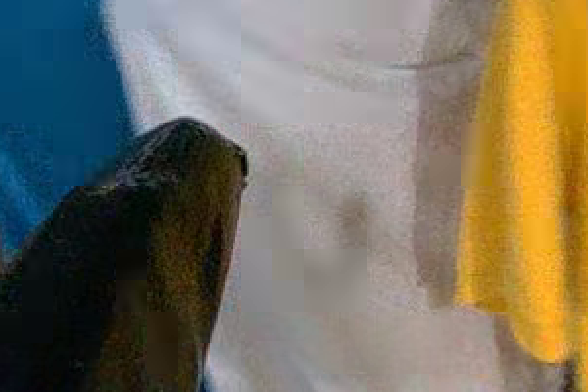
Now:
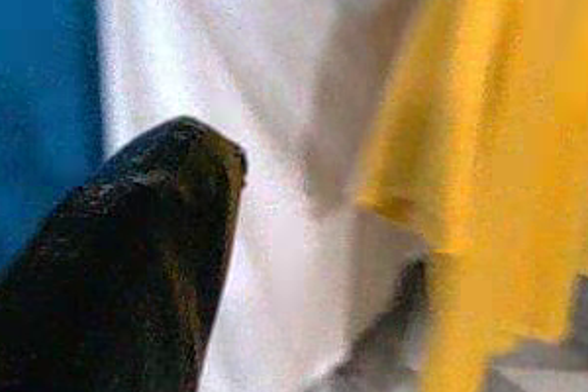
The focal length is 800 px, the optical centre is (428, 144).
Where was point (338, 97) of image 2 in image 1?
[435, 184]
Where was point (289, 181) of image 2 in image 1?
[399, 277]
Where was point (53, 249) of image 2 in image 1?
on the gripper
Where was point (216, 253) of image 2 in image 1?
on the gripper
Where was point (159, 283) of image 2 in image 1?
on the gripper
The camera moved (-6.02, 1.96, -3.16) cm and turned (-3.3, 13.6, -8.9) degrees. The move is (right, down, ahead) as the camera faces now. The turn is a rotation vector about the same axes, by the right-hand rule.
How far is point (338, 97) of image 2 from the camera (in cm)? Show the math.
Same point in image 1: (435, 184)
Lens distortion: small
Without the rotation = (435, 184) rotated by (3.3, -13.6, 8.9) degrees = (240, 124)
Disparity in x = 240 - 338 = -98 px
Pixels from centre = 240 - 428 = -188 px
Depth = (focal length × move right - pixels from centre × move ahead) / disparity = (800 × (-6.02) - (-188) × (-3.16)) / (-98) = (-4816 - 594.08) / (-98) = -5410.08 / (-98) = 55.2 cm
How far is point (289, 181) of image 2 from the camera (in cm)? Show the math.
Same point in image 1: (399, 277)
Lens distortion: small
Without the rotation = (399, 277) rotated by (3.3, -13.6, 8.9) degrees = (188, 213)
Disparity in x = 188 - 289 = -101 px
Pixels from centre = 188 - 428 = -240 px
Depth = (focal length × move right - pixels from centre × move ahead) / disparity = (800 × (-6.02) - (-240) × (-3.16)) / (-101) = (-4816 - 758.4) / (-101) = -5574.4 / (-101) = 55.2 cm
